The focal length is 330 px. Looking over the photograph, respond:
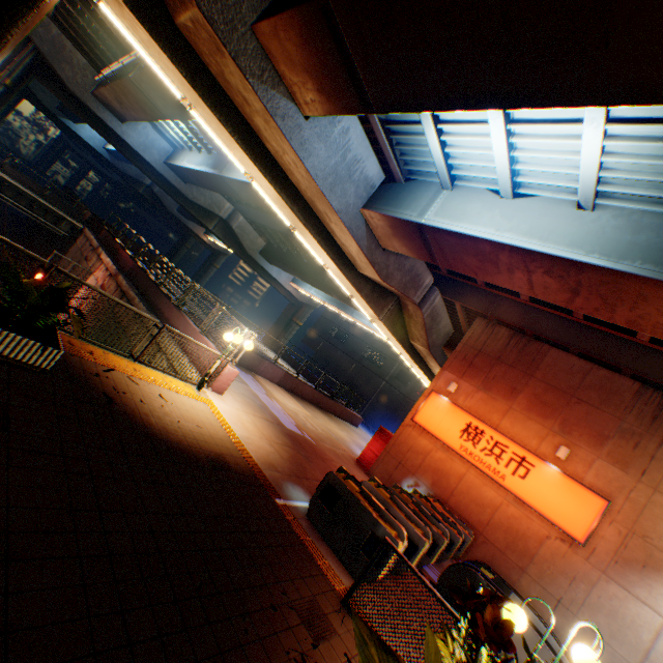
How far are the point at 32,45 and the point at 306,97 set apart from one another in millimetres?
23221

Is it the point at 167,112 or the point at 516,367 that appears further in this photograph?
the point at 167,112

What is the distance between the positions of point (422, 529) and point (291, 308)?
36489 millimetres

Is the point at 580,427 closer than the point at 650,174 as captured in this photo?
No

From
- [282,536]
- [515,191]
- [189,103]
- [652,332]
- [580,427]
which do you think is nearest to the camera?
[282,536]

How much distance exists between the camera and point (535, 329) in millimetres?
14055

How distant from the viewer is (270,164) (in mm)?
10016

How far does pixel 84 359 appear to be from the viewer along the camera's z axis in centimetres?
661

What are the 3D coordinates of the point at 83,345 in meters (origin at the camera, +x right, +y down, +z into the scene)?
(-5.34, 0.30, 7.14)

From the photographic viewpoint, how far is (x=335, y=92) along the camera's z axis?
285 inches

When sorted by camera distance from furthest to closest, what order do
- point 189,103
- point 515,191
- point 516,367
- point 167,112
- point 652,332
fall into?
point 167,112
point 516,367
point 189,103
point 515,191
point 652,332

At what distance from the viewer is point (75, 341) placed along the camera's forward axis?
705cm

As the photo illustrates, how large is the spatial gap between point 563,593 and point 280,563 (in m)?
10.4

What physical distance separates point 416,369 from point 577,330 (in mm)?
10653

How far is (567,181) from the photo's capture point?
7328mm

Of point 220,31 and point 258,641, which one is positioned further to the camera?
point 220,31

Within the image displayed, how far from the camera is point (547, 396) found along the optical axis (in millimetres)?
12680

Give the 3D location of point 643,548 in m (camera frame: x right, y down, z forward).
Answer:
(9.18, 6.38, 9.74)

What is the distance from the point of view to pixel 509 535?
448 inches

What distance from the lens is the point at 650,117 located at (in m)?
5.46

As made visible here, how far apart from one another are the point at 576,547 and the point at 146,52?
18.3m

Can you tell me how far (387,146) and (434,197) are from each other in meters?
1.99

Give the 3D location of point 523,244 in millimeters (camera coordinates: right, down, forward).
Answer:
(4418, -1989, 7621)
